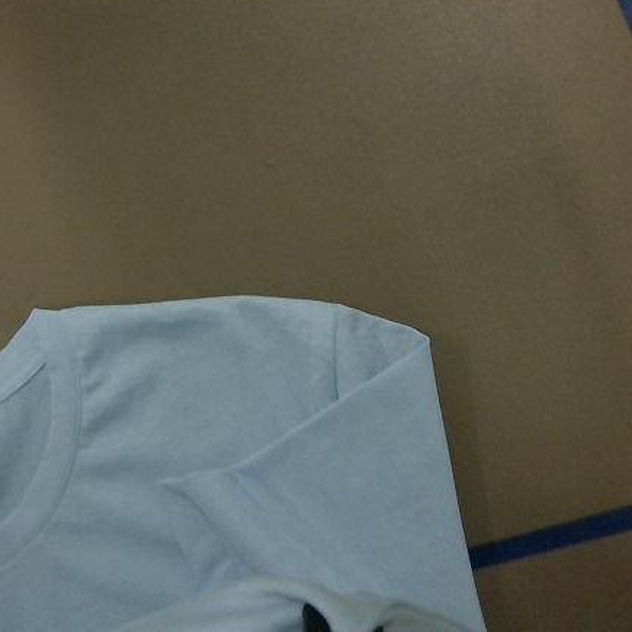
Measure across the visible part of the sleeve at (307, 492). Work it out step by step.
Real size ≈ 13.5 cm
Edge pixels: (175, 518), (449, 465)
Apparent size = √((449 - 175)² + (518 - 465)²) = 279 px
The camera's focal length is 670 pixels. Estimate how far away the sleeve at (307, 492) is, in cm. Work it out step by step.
Distance = focal length × real size / apparent size = 670 × 13.5 / 279 = 32.4 cm
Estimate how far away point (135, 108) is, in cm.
34.9
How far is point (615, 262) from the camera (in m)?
0.286
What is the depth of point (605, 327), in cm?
28.6
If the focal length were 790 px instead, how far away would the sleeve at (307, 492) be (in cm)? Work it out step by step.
Distance = focal length × real size / apparent size = 790 × 13.5 / 279 = 38.2 cm
